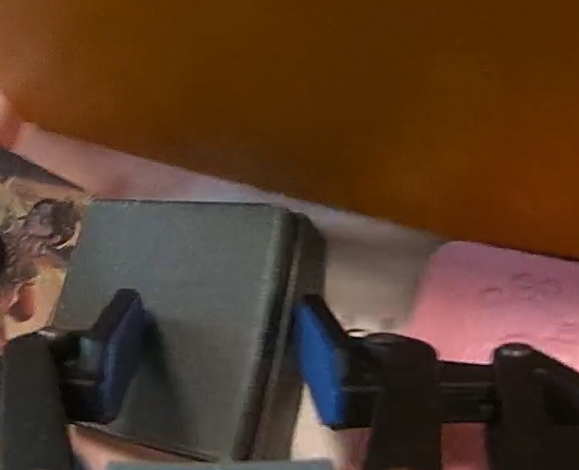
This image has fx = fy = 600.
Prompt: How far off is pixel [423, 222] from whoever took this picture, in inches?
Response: 6.9

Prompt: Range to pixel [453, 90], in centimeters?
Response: 11.6

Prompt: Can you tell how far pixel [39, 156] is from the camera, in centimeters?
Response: 23.9

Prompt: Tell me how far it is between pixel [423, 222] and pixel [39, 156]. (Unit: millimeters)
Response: 158

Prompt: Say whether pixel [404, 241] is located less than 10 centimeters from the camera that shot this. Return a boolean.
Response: false

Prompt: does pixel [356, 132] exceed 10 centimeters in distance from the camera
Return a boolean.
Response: true

